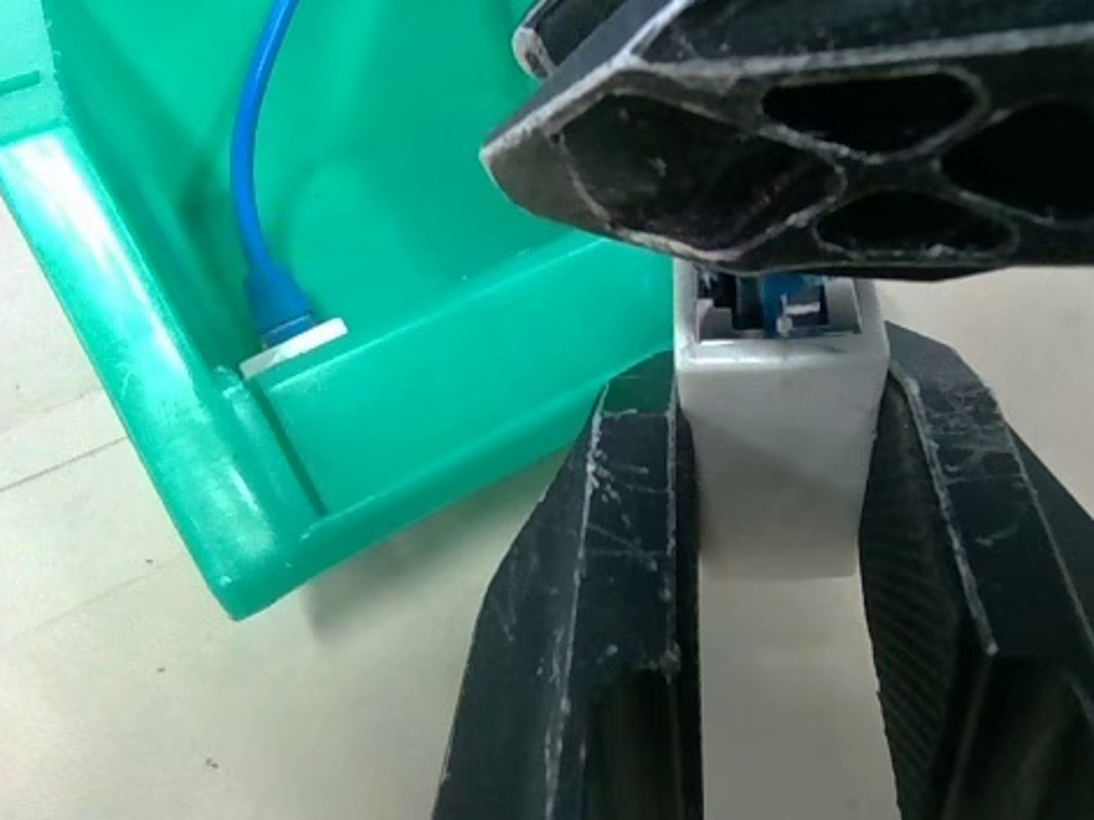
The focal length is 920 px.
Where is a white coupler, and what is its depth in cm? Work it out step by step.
Position in the image: (779, 433)
Edge pixels: (688, 421), (874, 421)
Size in the image = 874 - 688 = 186 px
Physical size ≈ 1.6 cm
Depth = focal length × physical size / size in the image = 920 × 1.6 / 186 = 7.9 cm
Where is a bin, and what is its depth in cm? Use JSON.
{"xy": [117, 293], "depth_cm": 11.0}
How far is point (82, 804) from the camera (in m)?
0.117
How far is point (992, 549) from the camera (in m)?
0.062
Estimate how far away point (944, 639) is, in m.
0.061
